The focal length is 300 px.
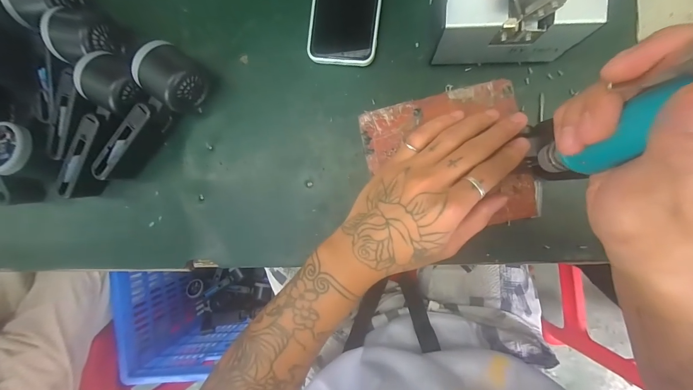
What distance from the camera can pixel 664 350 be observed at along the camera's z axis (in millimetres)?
215

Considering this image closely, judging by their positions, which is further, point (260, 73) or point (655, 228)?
point (260, 73)

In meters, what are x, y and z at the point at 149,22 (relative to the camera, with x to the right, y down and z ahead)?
(-0.232, -0.203, 0.359)

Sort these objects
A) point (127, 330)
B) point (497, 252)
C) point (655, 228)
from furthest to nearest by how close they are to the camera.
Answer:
point (127, 330) > point (497, 252) > point (655, 228)

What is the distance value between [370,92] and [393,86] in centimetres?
2.6

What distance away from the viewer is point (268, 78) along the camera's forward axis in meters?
0.35

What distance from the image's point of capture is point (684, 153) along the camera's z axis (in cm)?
11.6

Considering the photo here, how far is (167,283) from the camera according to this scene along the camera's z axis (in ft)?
3.06

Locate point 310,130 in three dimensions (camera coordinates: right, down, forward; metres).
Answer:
(-0.041, -0.074, 0.346)

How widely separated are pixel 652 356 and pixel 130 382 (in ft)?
3.22

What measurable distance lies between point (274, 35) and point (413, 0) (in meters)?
0.16

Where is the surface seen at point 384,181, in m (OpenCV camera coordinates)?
(0.033, -0.011, 0.260)

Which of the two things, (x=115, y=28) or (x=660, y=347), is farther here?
(x=115, y=28)

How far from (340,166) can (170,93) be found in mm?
190

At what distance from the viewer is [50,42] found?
0.33 meters

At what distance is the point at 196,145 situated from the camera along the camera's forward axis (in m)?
0.36

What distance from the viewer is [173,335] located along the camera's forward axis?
0.91m

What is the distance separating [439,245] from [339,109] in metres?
0.19

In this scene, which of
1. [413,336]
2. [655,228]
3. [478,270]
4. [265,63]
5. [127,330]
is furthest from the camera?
[127,330]

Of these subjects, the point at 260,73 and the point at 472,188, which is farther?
the point at 260,73

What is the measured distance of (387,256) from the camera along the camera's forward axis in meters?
0.25

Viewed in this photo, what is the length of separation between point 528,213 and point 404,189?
13.0cm

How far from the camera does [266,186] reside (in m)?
0.35
